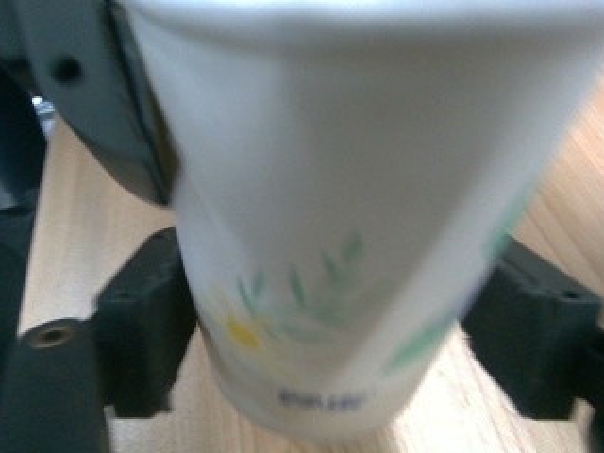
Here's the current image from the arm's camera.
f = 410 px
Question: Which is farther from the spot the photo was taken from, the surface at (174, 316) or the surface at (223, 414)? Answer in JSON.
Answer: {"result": "surface at (223, 414)"}

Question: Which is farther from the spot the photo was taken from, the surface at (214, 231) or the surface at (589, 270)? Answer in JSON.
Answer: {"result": "surface at (589, 270)"}

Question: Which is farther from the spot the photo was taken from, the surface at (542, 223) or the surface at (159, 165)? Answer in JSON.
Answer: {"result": "surface at (542, 223)"}

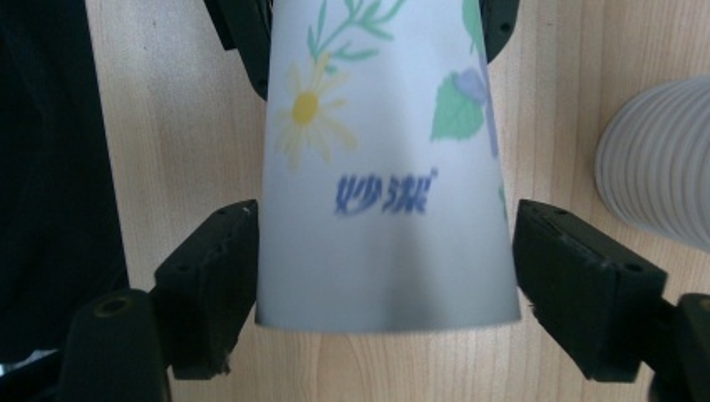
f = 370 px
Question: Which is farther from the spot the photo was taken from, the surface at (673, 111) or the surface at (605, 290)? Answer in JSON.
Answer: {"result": "surface at (673, 111)"}

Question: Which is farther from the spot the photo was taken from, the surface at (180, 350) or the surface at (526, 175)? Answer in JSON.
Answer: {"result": "surface at (526, 175)"}

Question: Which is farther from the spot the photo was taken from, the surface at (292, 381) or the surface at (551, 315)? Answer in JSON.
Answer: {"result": "surface at (292, 381)"}

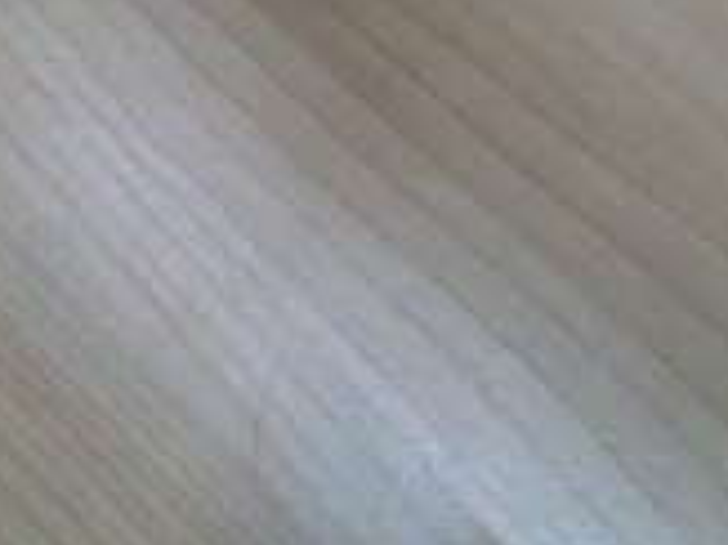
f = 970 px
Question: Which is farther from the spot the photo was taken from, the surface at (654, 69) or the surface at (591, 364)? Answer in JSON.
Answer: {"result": "surface at (654, 69)"}

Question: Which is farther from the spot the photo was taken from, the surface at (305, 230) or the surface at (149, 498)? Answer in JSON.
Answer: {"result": "surface at (305, 230)"}

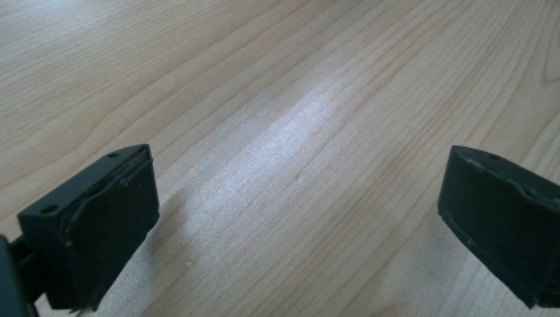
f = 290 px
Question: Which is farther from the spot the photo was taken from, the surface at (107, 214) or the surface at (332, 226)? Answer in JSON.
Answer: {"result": "surface at (332, 226)"}

